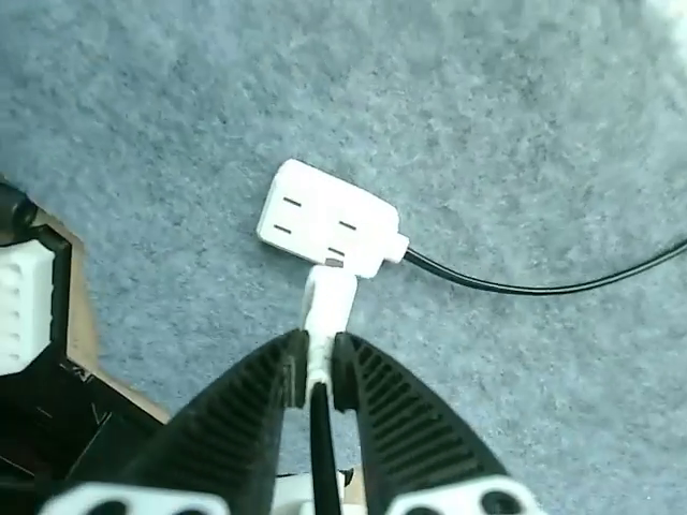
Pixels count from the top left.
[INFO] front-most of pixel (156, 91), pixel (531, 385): pixel (156, 91)
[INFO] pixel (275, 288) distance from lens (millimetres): 210
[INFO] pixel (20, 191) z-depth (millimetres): 194
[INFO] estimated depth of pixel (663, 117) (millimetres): 182
